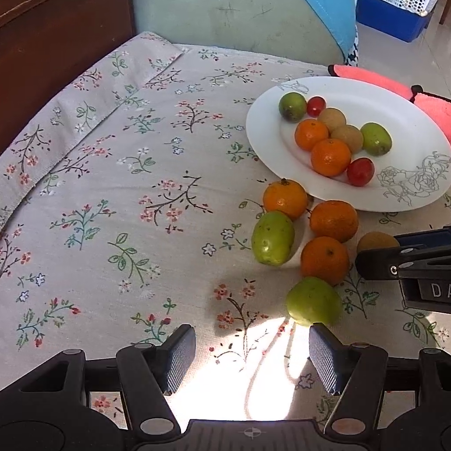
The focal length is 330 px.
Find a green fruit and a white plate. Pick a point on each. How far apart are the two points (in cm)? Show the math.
Green fruit: pixel (274, 231), depth ≈ 20.7 cm
White plate: pixel (417, 170), depth ≈ 27.0 cm
Gap in the image plane ≈ 15.3 cm
Depth gap = 27.0 - 20.7 = 6.3 cm
Straight-line distance = √(gap in the image plane² + depth gap²) = √(15.3² + 6.3²) = 16.5 cm
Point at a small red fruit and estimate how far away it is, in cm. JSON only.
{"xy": [361, 170], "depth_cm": 24.7}
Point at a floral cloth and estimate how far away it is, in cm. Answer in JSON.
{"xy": [108, 229], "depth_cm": 22.8}
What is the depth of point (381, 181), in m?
0.263
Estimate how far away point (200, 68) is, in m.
0.378
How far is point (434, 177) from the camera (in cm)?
25.7
